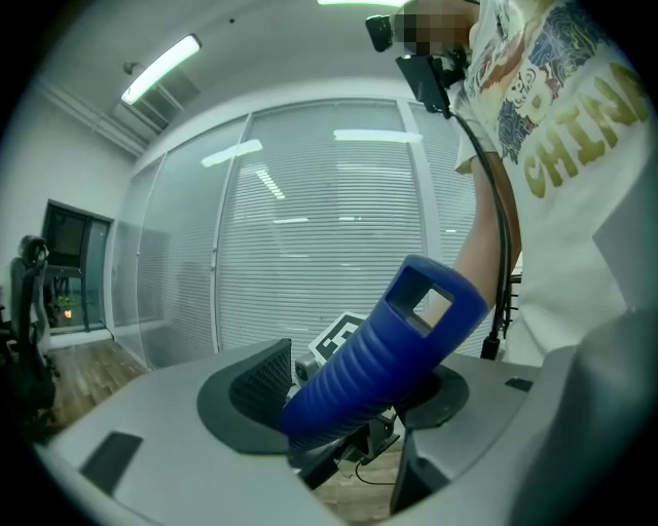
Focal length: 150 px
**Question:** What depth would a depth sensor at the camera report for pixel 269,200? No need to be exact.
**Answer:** Relative to the camera, pixel 269,200 sits at a depth of 836 millimetres.

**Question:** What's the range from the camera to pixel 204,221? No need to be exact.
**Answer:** The distance between the camera and pixel 204,221 comes out to 858 millimetres.

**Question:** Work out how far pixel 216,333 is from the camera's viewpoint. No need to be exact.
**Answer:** Pixel 216,333 lies at roughly 770 millimetres from the camera.

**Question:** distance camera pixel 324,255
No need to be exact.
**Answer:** Looking through the camera, pixel 324,255 is about 779 millimetres away.

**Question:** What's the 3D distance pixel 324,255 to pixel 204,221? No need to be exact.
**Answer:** A string stretched from pixel 324,255 to pixel 204,221 would measure 876 millimetres.

